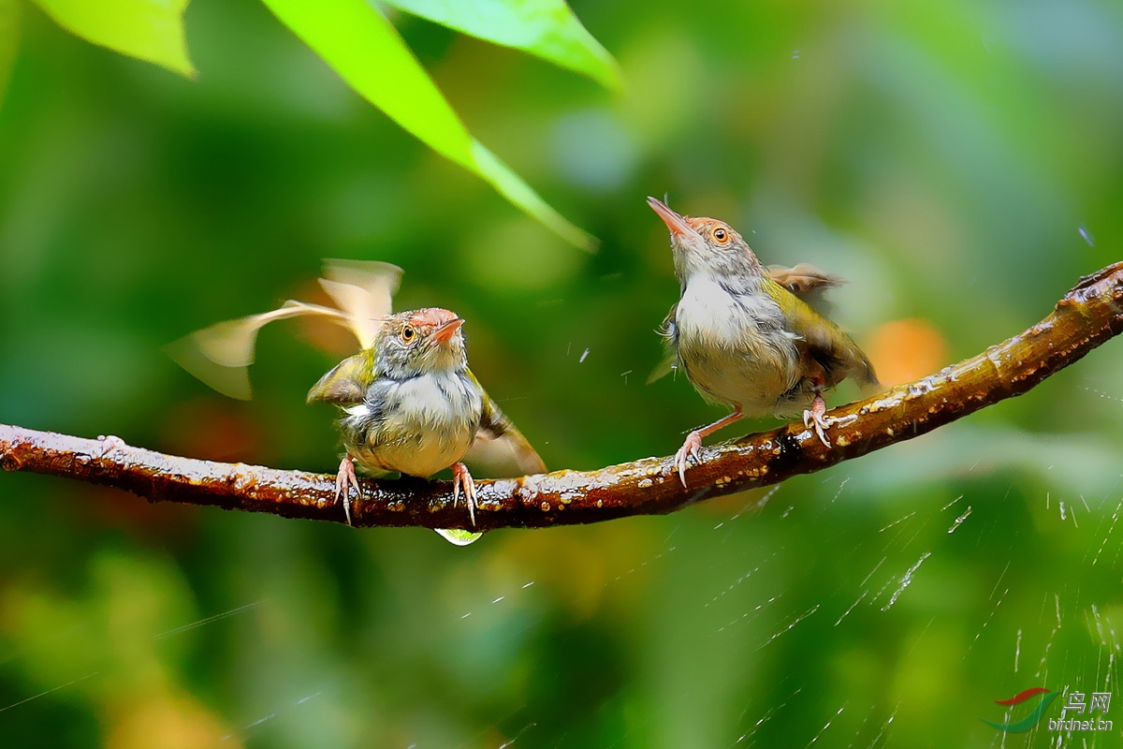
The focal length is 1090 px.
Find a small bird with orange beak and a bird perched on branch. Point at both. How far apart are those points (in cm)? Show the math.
Small bird with orange beak: pixel (748, 332), depth ≈ 29.3 cm
Bird perched on branch: pixel (384, 385), depth ≈ 30.2 cm
Offset in the image plane ≈ 10.1 cm
Depth offset = 30.2 - 29.3 = 0.9 cm
Total distance = √(offset in the image plane² + depth offset²) = √(10.1² + 0.9²) = 10.1 cm
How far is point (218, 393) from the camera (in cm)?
35.8
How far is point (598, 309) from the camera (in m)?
0.360
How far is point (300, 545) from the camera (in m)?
0.363
